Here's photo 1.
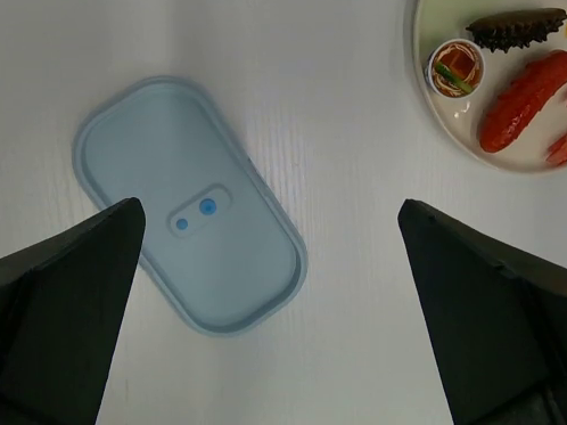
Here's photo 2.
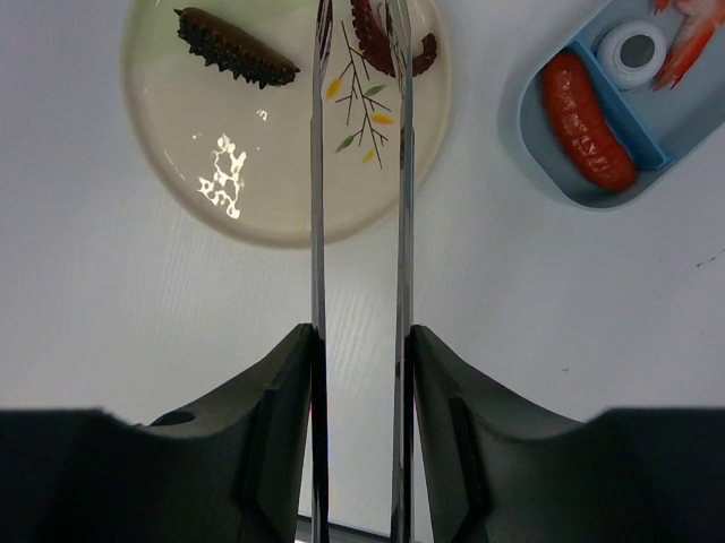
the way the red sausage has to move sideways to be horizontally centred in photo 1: left.
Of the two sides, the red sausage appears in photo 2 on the right.
